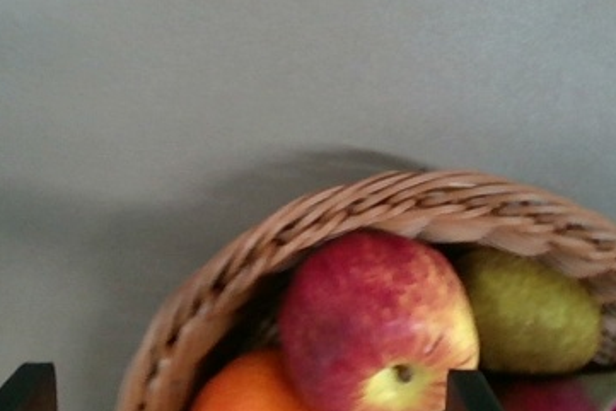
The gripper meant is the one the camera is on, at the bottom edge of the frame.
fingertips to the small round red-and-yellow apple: 67 mm
